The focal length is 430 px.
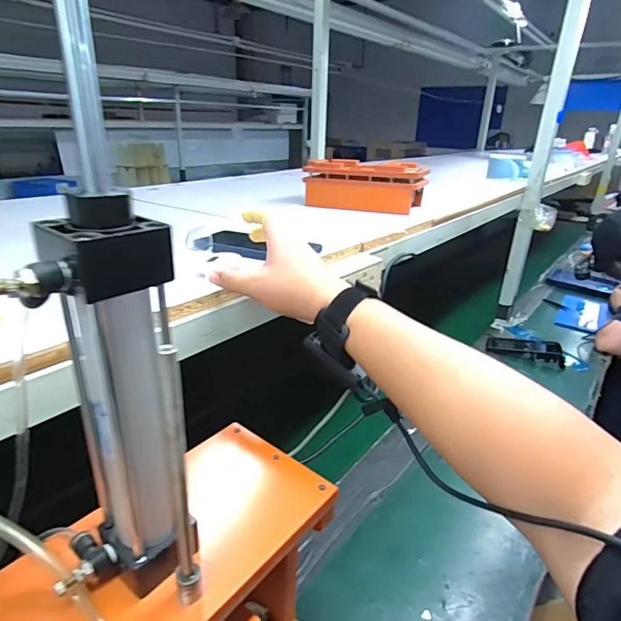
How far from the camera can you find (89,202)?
18.9 centimetres

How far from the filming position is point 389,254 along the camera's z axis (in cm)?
71.8

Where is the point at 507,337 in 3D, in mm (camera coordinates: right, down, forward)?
(637, 88, 1406)

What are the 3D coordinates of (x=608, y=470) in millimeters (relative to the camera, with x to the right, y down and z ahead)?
(181, 97, 264)

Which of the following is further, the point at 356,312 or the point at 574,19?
the point at 574,19

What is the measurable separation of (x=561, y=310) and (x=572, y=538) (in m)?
1.675

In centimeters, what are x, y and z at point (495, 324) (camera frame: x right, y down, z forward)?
(65.0, 4.8, 152.3)

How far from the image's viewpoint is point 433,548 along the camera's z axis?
71.2 cm

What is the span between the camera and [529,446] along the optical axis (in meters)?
0.286

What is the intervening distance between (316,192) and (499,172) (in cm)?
96.2

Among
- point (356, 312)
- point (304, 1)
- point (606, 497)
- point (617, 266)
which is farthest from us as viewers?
point (304, 1)

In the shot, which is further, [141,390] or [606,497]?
[606,497]

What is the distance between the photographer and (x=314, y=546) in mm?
688

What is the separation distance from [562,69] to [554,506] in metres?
1.365

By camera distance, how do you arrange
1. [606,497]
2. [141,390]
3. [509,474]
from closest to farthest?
[141,390], [606,497], [509,474]

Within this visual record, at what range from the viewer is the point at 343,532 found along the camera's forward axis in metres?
0.721

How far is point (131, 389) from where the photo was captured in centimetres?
22.0

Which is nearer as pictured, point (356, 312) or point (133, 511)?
point (133, 511)

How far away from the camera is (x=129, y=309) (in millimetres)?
209

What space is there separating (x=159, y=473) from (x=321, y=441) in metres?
0.386

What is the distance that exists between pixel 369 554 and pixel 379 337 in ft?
1.634

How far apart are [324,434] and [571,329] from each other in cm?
131.5

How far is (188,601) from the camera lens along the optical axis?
0.260 metres
